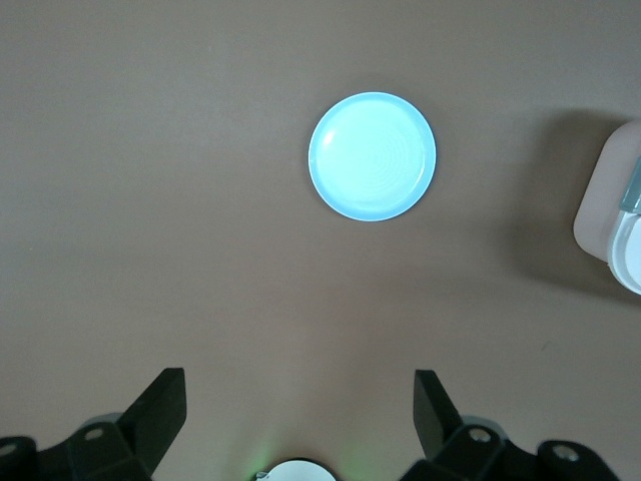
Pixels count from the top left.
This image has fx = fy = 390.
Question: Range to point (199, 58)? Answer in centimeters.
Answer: 58.0

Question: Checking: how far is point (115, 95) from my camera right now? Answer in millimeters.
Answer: 602

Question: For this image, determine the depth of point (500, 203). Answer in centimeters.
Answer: 58.4

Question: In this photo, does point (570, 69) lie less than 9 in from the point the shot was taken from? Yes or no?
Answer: no

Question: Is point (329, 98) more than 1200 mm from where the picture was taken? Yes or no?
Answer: no

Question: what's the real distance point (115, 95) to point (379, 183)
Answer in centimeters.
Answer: 43.3

